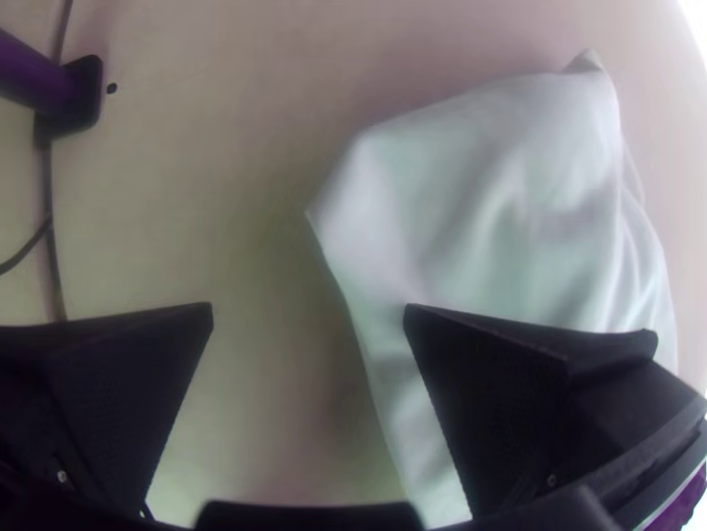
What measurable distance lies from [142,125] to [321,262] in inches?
4.54

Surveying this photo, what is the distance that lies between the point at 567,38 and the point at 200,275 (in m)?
0.283

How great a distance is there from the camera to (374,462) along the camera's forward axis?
0.180 m

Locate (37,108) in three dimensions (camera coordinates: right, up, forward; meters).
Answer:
(-0.157, 0.074, 0.098)

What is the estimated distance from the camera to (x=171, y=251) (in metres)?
0.147

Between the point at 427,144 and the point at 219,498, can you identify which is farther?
the point at 219,498

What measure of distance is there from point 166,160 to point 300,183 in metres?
0.068

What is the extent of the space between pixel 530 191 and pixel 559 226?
1.9 centimetres

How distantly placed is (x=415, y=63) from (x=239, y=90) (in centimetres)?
9.3

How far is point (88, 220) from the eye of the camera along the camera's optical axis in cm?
13.7

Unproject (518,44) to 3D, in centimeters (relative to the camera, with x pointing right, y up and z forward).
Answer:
(10.9, 13.1, 15.9)

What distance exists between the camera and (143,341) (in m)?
0.065

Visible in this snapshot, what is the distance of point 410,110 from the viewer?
0.506 feet

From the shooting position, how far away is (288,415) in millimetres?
167

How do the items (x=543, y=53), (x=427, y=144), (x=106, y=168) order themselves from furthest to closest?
(x=543, y=53) > (x=106, y=168) > (x=427, y=144)

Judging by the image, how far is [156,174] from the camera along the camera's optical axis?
0.140m

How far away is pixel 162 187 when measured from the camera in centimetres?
14.2

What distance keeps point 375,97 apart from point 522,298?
11.4 cm

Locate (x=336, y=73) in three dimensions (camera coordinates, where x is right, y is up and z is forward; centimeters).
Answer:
(-0.6, 9.4, 14.7)

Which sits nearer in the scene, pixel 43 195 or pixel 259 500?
pixel 43 195

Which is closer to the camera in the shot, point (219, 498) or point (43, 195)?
point (43, 195)

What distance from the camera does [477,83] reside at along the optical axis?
0.158 metres

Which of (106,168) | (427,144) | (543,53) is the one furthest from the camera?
(543,53)
